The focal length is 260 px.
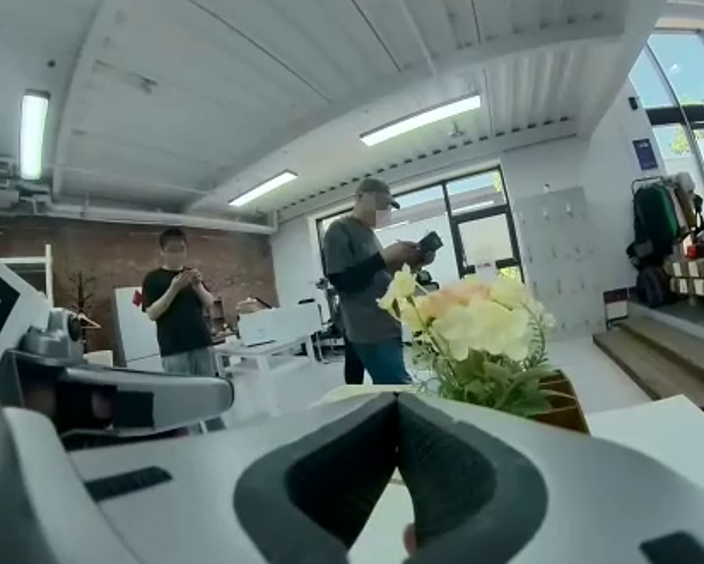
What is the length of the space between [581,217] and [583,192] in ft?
1.02

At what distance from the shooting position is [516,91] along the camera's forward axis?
6.435 feet

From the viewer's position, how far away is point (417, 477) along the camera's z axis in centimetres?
8.4

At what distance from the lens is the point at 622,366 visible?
1.29 m

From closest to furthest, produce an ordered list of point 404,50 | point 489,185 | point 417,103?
point 404,50 → point 417,103 → point 489,185

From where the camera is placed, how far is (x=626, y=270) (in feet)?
6.95

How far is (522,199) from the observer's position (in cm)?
251.2

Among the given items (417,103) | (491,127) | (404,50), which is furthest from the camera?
(491,127)

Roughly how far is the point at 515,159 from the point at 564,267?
1.68 m

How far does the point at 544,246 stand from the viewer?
2.41 m

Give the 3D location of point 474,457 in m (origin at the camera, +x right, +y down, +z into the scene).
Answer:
(0.036, 0.056, 0.067)

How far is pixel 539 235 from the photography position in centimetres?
243.3

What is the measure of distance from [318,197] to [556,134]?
12.778 ft

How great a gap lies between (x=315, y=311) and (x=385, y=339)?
0.99 m

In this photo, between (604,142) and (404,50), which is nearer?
(404,50)

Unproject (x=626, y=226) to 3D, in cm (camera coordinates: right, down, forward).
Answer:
(338.7, -67.5, 209.0)

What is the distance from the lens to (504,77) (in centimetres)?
177.7

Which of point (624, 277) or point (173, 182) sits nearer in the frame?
point (624, 277)

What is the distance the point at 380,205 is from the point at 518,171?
2.84 m

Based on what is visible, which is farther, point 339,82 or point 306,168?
point 306,168

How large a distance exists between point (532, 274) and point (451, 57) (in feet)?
7.80

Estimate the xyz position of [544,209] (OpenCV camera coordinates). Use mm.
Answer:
(2182, -835, 2382)

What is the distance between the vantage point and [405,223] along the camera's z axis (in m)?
4.04
